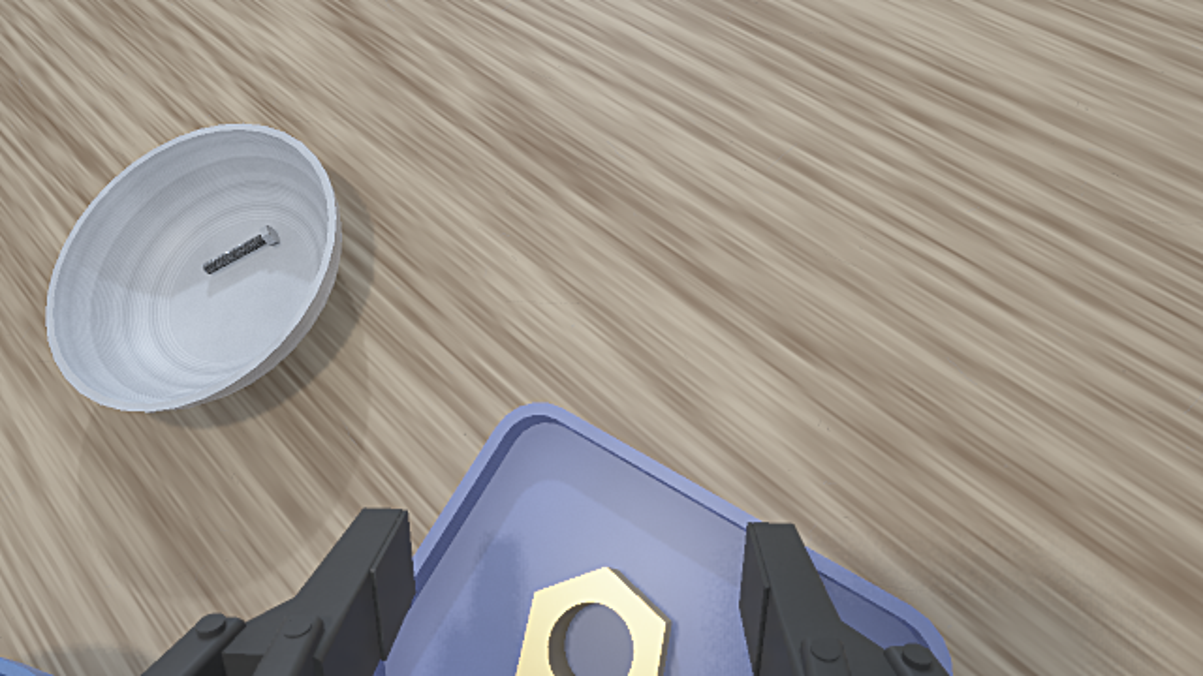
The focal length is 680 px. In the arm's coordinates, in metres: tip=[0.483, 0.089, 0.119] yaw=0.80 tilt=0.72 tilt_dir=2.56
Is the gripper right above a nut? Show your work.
Nut: pixel (559, 618)
Spot straight below the gripper: (621, 569)
Offset right in the image ≈ -0.014 m
Offset up in the image ≈ -0.015 m
Image right, in the arm's axes = (cos(yaw), sin(yaw)) = (cos(0.80), sin(0.80)) = (0.697, 0.717)
Image up, in the arm's axes = (-sin(yaw), cos(yaw)) = (-0.717, 0.697)
Move = offset right * image right + offset up * image up = -0.014 * (0.697, 0.717) + (-0.015) * (-0.717, 0.697) = (0.001, -0.020) m
Target = tip + move = (0.483, 0.089) + (0.001, -0.020) = (0.484, 0.069) m
Length of the move = sqrt(0.001^2 + (-0.020)^2) = 0.02002 m
Lined up (within 0.02 m)? 0.02002 >= 0.02, so no
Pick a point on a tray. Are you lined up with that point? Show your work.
Tray: pixel (579, 524)
Spot straight below the gripper: (621, 569)
Offset right in the image ≈ -0.014 m
Offset up in the image ≈ 0.013 m
Image right, in the arm's axes = (cos(yaw), sin(yaw)) = (cos(0.80), sin(0.80)) = (0.697, 0.717)
Image up, in the arm's axes = (-sin(yaw), cos(yaw)) = (-0.717, 0.697)
Move = offset right * image right + offset up * image up = -0.014 * (0.697, 0.717) + 0.013 * (-0.717, 0.697) = (-0.019, -0.001) m
Target = tip + move = (0.483, 0.089) + (-0.019, -0.001) = (0.464, 0.088) m
Length of the move = sqrt((-0.019)^2 + (-0.001)^2) = 0.019 m
Lined up (within 0.02 m)? 0.019 < 0.02, so yes
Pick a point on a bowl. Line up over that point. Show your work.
Bowl: pixel (156, 284)
Spot straight below the gripper: (621, 569)
Offset right in the image ≈ -0.201 m
Offset up in the image ≈ 0.109 m
Image right, in the arm's axes = (cos(yaw), sin(yaw)) = (cos(0.80), sin(0.80)) = (0.697, 0.717)
Image up, in the arm's axes = (-sin(yaw), cos(yaw)) = (-0.717, 0.697)
Move = offset right * image right + offset up * image up = -0.201 * (0.697, 0.717) + 0.109 * (-0.717, 0.697) = (-0.218, -0.068) m
Target = tip + move = (0.483, 0.089) + (-0.218, -0.068) = (0.265, 0.021) m
Length of the move = sqrt((-0.218)^2 + (-0.068)^2) = 0.228 m
Lined up to begin with (within 0.02 m)? 0.228 >= 0.02, so no
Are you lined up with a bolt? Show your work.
Bolt: pixel (243, 248)
Spot straight below the gripper: (621, 569)
Offset right in the image ≈ -0.161 m
Offset up in the image ≈ 0.121 m
Image right, in the arm's axes = (cos(yaw), sin(yaw)) = (cos(0.80), sin(0.80)) = (0.697, 0.717)
Image up, in the arm's axes = (-sin(yaw), cos(yaw)) = (-0.717, 0.697)
Move = offset right * image right + offset up * image up = -0.161 * (0.697, 0.717) + 0.121 * (-0.717, 0.697) = (-0.199, -0.031) m
Target = tip + move = (0.483, 0.089) + (-0.199, -0.031) = (0.284, 0.058) m
Length of the move = sqrt((-0.199)^2 + (-0.031)^2) = 0.201 m
Lined up (within 0.02 m)? 0.201 >= 0.02, so no
